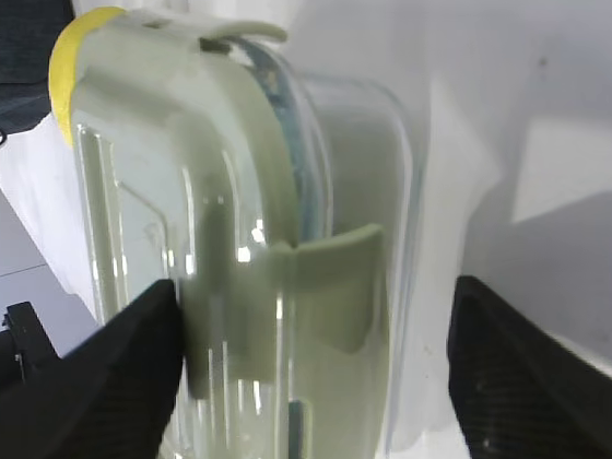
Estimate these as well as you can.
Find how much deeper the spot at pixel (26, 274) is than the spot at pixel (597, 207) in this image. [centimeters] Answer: 114.3 cm.
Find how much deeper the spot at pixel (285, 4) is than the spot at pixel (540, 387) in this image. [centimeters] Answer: 8.2 cm.
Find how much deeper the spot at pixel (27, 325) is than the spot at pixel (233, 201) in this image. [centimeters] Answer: 51.5 cm.
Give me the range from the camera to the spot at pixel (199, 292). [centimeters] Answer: 10.4 cm.
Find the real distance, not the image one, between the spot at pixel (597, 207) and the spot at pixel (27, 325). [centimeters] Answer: 63.4 cm.
